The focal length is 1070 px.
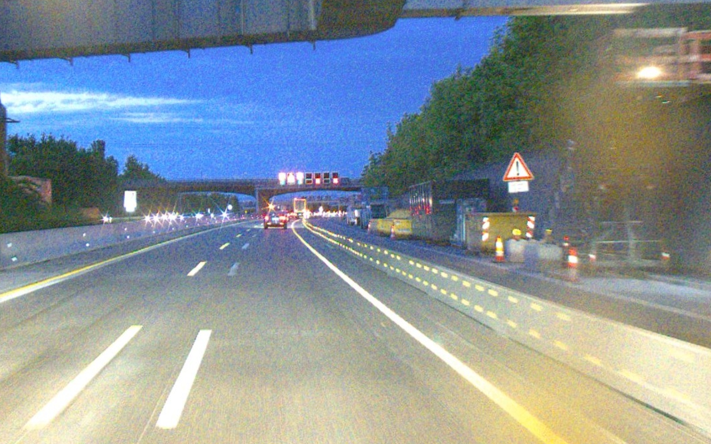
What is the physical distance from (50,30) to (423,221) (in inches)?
1090

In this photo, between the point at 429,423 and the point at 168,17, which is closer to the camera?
the point at 429,423

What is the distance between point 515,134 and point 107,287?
34331 mm

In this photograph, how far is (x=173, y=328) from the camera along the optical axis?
44.9 ft

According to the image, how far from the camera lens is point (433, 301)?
18.3m

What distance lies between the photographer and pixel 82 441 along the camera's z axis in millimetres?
6952

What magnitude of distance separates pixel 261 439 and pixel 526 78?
3954cm

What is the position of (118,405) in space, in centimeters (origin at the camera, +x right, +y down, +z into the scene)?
(-184, 136, 825)

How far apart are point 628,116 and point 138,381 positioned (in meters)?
22.8

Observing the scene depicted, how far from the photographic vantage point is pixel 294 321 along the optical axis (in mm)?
14760

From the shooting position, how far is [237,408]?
27.2 feet

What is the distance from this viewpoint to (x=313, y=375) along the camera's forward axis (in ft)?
32.6

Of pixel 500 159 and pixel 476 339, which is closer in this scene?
pixel 476 339

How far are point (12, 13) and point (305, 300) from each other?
434 inches

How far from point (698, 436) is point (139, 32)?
18.3 meters

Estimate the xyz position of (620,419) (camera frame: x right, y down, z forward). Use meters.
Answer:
(1.93, 1.37, 8.05)

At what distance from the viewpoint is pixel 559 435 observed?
24.8 ft

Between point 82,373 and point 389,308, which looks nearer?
point 82,373

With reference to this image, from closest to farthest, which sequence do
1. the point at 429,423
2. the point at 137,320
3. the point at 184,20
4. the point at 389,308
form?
the point at 429,423
the point at 137,320
the point at 389,308
the point at 184,20

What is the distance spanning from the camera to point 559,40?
45126mm

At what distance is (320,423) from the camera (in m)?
7.81

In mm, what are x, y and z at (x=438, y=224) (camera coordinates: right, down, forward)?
(3499, 96, 46131)

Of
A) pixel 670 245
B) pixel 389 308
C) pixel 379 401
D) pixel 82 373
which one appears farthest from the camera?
pixel 670 245
